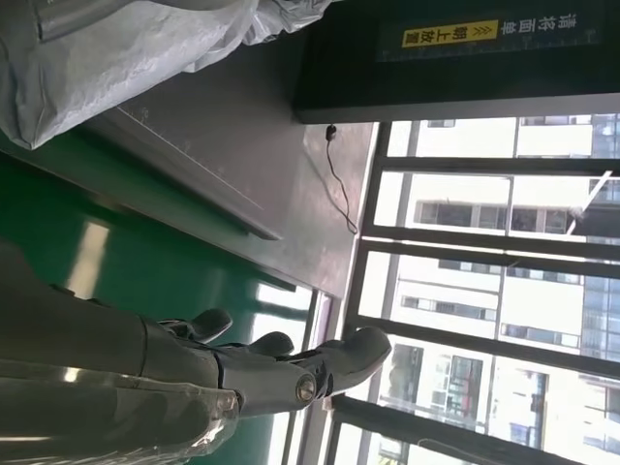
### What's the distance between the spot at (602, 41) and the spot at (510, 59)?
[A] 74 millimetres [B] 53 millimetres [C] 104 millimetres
[A]

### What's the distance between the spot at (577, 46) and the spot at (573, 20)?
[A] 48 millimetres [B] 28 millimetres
[B]

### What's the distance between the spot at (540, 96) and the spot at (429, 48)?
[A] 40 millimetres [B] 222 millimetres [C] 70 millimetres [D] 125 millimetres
[D]

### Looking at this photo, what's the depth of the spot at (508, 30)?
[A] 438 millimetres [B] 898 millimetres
[A]

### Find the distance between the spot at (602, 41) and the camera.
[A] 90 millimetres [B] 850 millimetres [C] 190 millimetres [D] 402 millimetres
[D]

